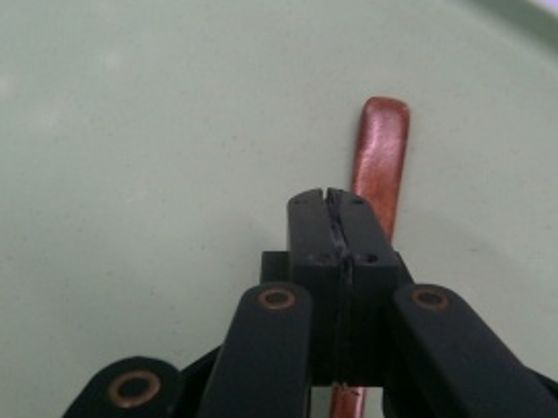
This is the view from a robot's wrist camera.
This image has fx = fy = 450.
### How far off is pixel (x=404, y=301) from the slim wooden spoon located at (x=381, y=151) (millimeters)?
81mm

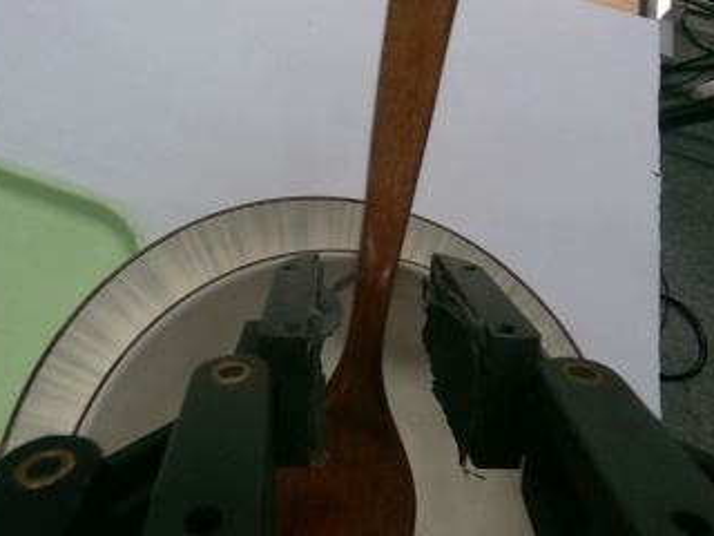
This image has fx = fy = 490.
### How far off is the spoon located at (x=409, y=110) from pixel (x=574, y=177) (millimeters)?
172mm

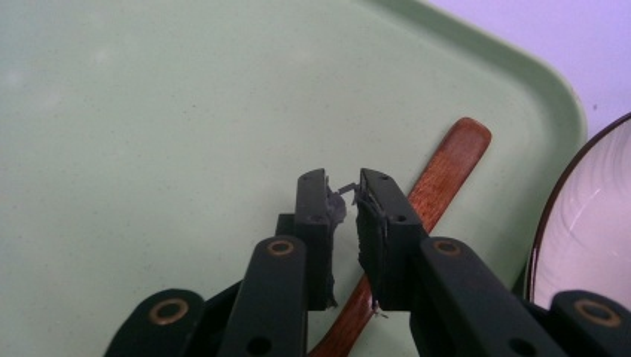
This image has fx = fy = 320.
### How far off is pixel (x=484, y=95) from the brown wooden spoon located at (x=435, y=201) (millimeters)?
57mm

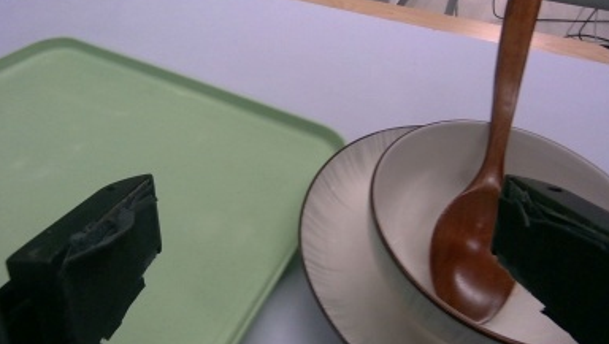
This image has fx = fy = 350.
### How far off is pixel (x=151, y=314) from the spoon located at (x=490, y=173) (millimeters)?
194mm

